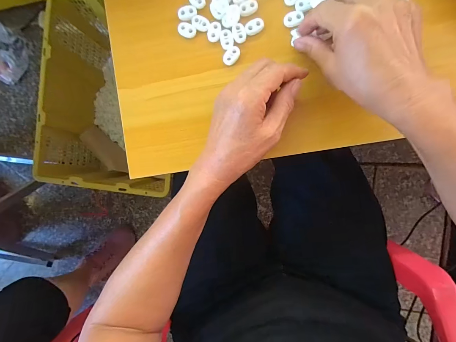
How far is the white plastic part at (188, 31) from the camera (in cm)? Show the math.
Edge pixels: (177, 30), (196, 30)
Physical size ≈ 2.3 cm
Apparent size = 196 - 177 = 19 px
Focal length ≈ 260 px
Depth = focal length * physical size / apparent size = 260 * 2.3 / 19 = 31.5 cm
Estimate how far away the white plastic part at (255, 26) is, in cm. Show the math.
Edge pixels: (245, 31), (263, 22)
Physical size ≈ 2.3 cm
Apparent size = sqrt((263 - 245)^2 + (31 - 22)^2) = 20 px
Depth = focal length * physical size / apparent size = 260 * 2.3 / 20 = 29.9 cm
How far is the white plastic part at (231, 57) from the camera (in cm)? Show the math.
Edge pixels: (231, 46), (231, 65)
Physical size ≈ 2.3 cm
Apparent size = 65 - 46 = 19 px
Depth = focal length * physical size / apparent size = 260 * 2.3 / 19 = 31.5 cm
